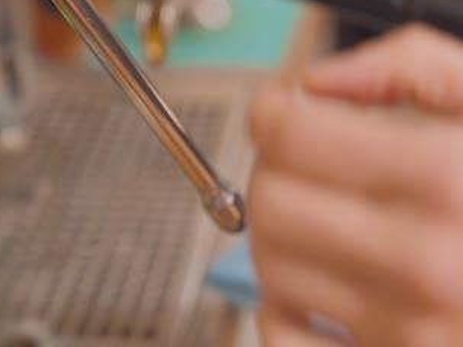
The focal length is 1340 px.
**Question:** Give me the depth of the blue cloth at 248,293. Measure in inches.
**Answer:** 23.4

